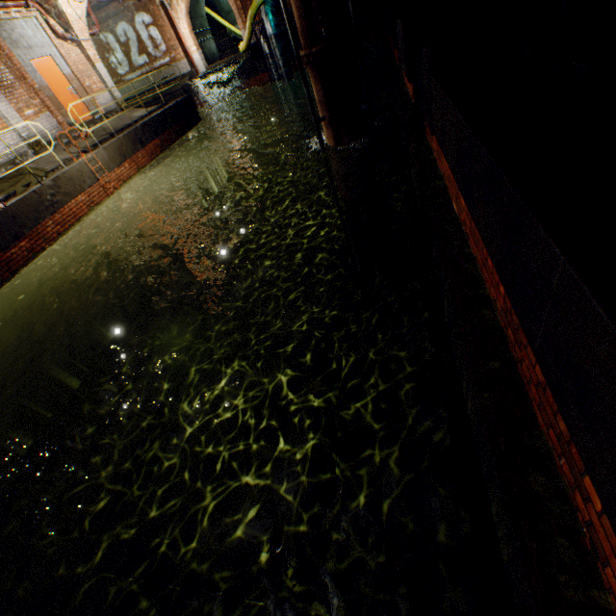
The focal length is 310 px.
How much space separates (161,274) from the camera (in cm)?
1199

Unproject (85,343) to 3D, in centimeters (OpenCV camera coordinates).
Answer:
(-653, 103, 903)

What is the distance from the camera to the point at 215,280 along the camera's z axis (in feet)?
39.5

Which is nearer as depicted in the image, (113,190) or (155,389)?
(155,389)

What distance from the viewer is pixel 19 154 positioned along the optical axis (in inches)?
395

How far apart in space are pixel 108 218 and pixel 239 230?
18.0 feet

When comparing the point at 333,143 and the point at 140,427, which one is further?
the point at 140,427

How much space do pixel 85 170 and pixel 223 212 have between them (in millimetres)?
6752

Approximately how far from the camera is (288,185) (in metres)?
17.3

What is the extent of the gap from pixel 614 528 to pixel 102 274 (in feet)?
38.5

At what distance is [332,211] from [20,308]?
36.0ft

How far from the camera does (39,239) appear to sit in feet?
27.0

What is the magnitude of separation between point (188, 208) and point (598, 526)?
1567 cm

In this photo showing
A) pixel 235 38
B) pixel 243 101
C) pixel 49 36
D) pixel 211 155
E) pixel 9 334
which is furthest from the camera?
pixel 235 38

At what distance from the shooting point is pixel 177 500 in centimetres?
666

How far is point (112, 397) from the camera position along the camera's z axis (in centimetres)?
872

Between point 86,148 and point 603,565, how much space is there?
48.7ft

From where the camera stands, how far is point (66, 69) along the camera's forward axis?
11.8 m

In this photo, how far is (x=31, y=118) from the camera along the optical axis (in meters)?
10.5

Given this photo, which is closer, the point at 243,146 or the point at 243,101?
the point at 243,101

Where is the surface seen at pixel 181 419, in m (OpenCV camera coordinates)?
(-3.32, 2.91, 8.07)

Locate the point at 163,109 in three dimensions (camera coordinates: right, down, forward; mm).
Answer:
(-6606, -9065, 14047)

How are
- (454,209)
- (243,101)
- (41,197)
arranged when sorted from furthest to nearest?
(243,101)
(41,197)
(454,209)
